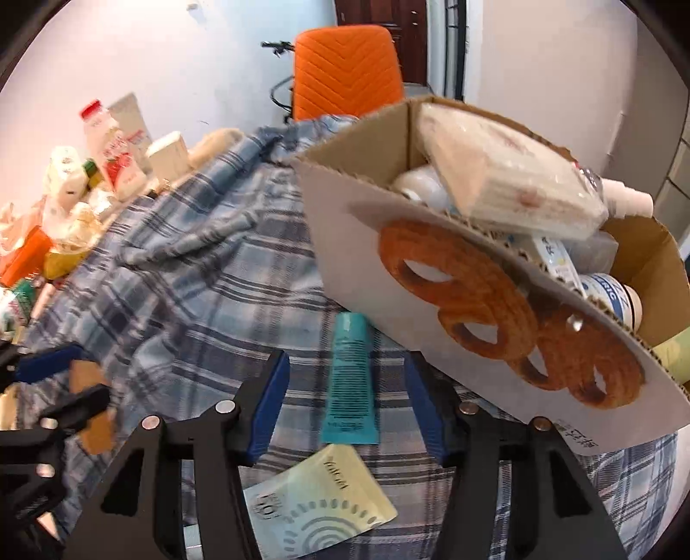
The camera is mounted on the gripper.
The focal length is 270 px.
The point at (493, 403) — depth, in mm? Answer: around 115 millimeters
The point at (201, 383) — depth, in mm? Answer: around 127 millimeters
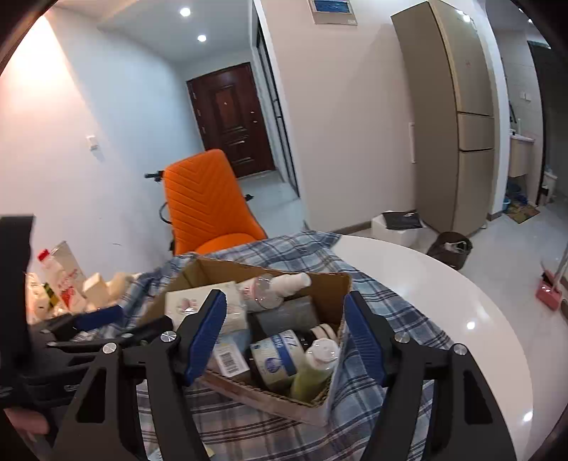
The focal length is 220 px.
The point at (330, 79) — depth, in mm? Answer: around 1110 millimeters
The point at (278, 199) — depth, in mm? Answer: around 2731 millimeters
